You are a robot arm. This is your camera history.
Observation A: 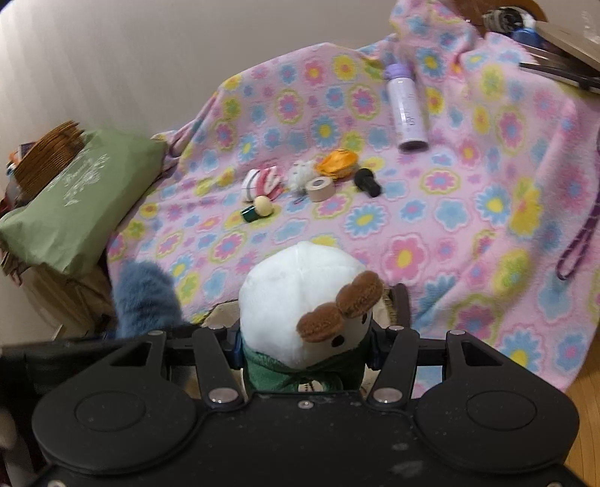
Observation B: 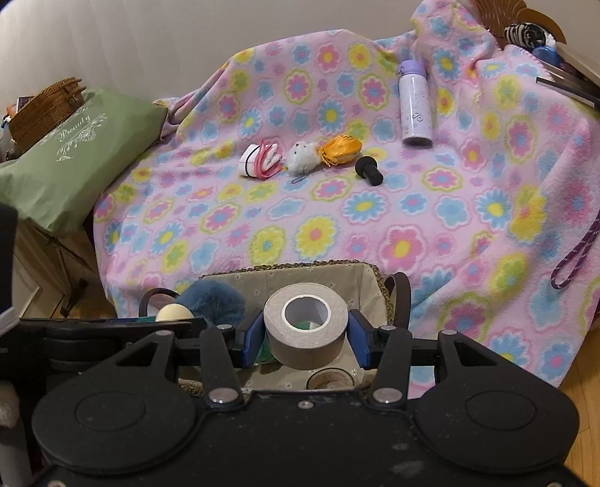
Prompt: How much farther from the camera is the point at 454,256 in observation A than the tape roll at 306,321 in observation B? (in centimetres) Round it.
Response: 15 centimetres

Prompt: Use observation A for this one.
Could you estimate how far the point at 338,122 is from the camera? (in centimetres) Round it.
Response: Roughly 56 centimetres

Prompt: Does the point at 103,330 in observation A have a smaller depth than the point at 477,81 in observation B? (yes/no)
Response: No

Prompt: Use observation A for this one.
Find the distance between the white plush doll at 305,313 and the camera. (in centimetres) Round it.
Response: Roughly 8 centimetres

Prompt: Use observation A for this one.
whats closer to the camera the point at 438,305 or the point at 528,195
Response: The point at 528,195

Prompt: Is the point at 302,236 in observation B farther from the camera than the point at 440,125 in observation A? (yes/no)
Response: No

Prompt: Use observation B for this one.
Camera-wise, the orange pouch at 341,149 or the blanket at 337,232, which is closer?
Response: The blanket

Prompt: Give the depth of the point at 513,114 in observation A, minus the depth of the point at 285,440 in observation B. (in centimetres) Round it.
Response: 20 centimetres

